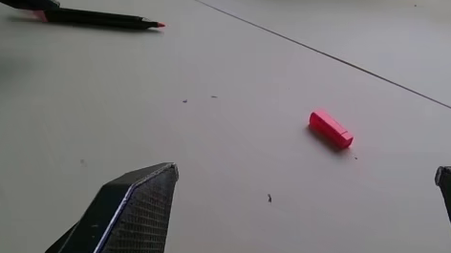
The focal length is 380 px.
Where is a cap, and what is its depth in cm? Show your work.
Location: (330, 129)
Opposite edges: (310, 114), (350, 144)
Apparent size = sqrt((350 - 310)^2 + (144 - 114)^2) = 50 px
Actual size ≈ 3.2 cm
Distance = focal length * actual size / apparent size = 380 * 3.2 / 50 = 24.3 cm
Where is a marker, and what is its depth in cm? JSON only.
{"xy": [104, 18], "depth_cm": 30.9}
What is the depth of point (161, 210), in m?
0.091
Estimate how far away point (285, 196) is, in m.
0.208
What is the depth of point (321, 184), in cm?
21.5
